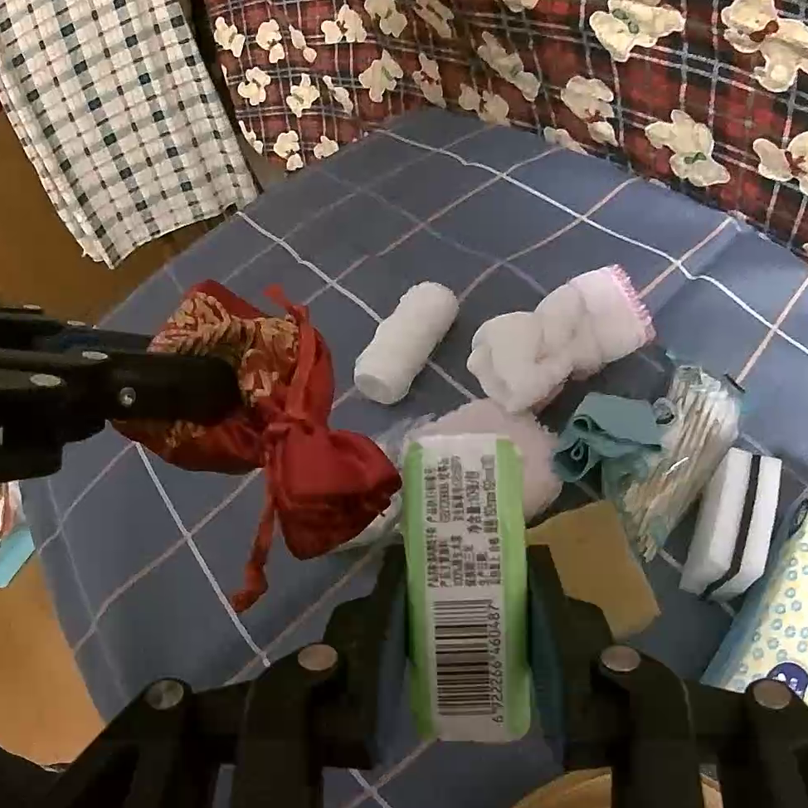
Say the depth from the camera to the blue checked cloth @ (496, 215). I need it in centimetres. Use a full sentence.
The estimated depth of the blue checked cloth @ (496, 215) from the camera is 39.0 cm.
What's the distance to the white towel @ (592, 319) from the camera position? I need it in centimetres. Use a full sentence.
The estimated depth of the white towel @ (592, 319) from the camera is 26.1 cm.
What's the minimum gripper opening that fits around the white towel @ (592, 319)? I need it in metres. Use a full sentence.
A grasp on the white towel @ (592, 319) requires a jaw opening of about 0.046 m.
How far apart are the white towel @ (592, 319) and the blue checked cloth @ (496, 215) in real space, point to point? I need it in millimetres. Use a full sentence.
The straight-line distance between the white towel @ (592, 319) and the blue checked cloth @ (496, 215) is 178 mm.
